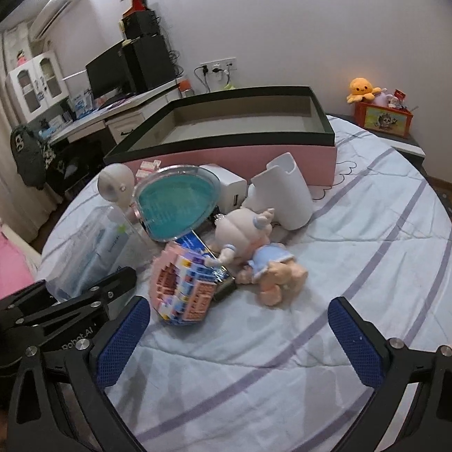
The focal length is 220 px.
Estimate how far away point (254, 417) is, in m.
0.093
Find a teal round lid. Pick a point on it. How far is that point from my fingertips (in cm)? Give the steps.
Where the fingertips would meet: pixel (239, 297), depth ≈ 12.9 cm
Teal round lid: pixel (175, 200), depth ≈ 18.0 cm
Forward = object depth − fingertip depth = 18.0 − 12.9 = 5.1 cm
Right of the fingertips ≈ -5.6 cm
Down from the fingertips ≈ -7.0 cm
Straight-line distance = √(forward² + right² + down²) = √(5.1² + (-5.6)² + (-7.0)²) = 10.3 cm
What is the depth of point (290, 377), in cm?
10.7
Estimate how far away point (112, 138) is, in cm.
178.0
